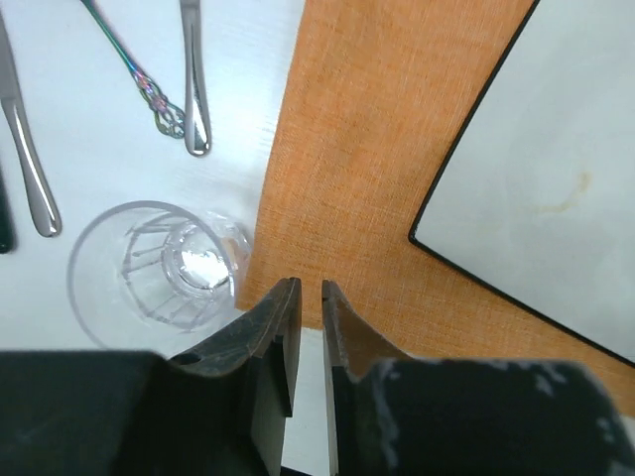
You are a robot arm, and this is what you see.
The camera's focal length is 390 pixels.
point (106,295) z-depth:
22 cm.
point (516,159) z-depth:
25 cm.
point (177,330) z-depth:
28 cm.
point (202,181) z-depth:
27 cm.
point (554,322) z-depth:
26 cm.
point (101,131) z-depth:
27 cm.
